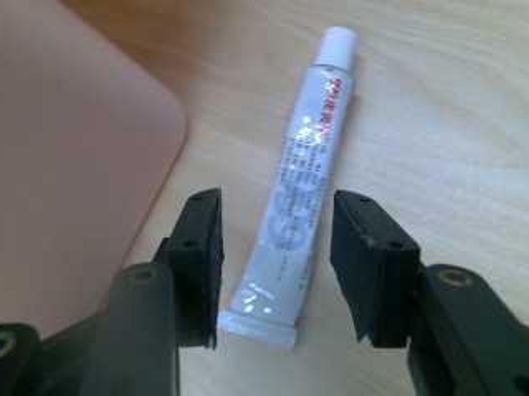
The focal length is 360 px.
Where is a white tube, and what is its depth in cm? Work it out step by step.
Location: (303, 188)
Edges: (254, 337), (344, 28)
Span in pixels = √((344 − 254)² + (337 − 28)²) = 322 px
Real span ≈ 13.3 cm
Distance from the camera = focal length × real span / span in pixels = 360 × 13.3 / 322 = 14.9 cm
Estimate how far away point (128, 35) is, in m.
0.21
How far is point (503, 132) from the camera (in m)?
0.14
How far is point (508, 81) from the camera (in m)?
0.14
